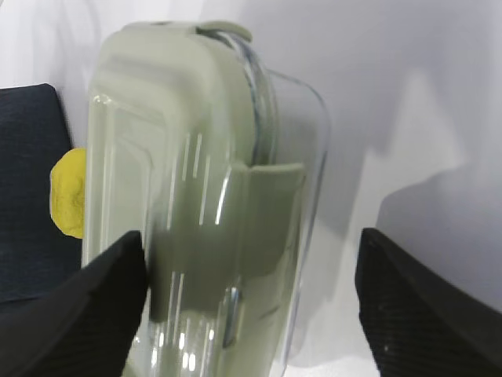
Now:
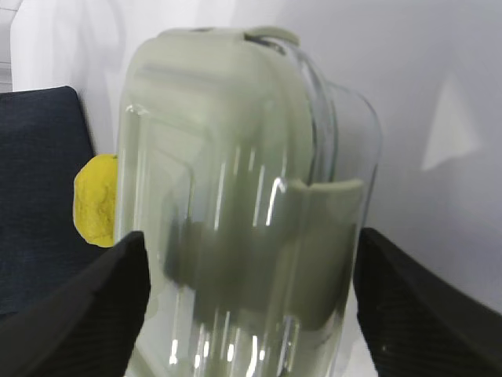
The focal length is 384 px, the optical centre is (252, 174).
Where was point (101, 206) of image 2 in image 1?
[76, 198]
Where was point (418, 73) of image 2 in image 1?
[350, 64]
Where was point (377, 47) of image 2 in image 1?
[317, 41]
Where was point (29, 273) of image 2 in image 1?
[7, 265]
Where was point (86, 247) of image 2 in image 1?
[64, 240]
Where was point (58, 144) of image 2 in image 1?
[36, 139]
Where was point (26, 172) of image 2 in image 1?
[4, 167]
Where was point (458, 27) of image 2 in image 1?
[380, 22]
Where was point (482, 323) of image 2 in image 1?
on the gripper
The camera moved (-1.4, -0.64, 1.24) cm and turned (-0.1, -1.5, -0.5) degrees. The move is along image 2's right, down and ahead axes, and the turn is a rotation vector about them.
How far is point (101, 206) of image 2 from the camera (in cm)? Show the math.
Same point in image 1: (76, 198)
Lens distortion: small
Corrected for the turn = (76, 198) rotated by (0.1, 1.5, 0.5) degrees = (88, 196)
Disparity in x = 88 − 101 = -13 px
Pixels from centre = 88 − 252 = -164 px
Depth = (focal length × move right − pixels from centre × move ahead) / disparity = (384 × (-1.4) − (-164) × 1.24) / (-13) = (-537.6 − (-203.36)) / (-13) = -334.24 / (-13) = 25.7 cm
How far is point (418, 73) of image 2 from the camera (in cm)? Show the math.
Same point in image 1: (350, 64)
Lens distortion: small
Corrected for the turn = (350, 64) rotated by (0.1, 1.5, 0.5) degrees = (362, 63)
Disparity in x = 362 − 418 = -56 px
Pixels from centre = 362 − 252 = 110 px
Depth = (focal length × move right − pixels from centre × move ahead) / disparity = (384 × (-1.4) − 110 × 1.24) / (-56) = (-537.6 − 136.4) / (-56) = -674 / (-56) = 12.0 cm
